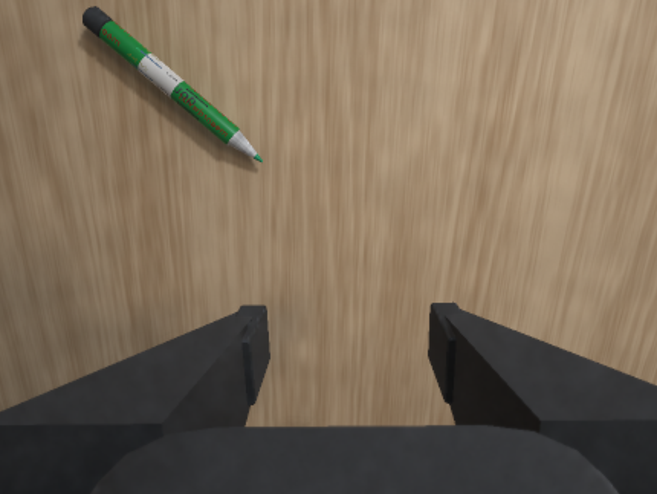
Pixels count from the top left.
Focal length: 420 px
(1) Is the pen near [165, 80] more remote from the camera than the surface at [368, 390]? Return a boolean.
Solution: False
(2) Is the surface at [364, 42] more remote from the camera than the surface at [585, 349]? Return a boolean.
Solution: False
(3) Looking at this photo, what's the depth of the surface at [286, 202]? No need to be exact. Tell me briefly.
Solution: Roughly 21 centimeters.
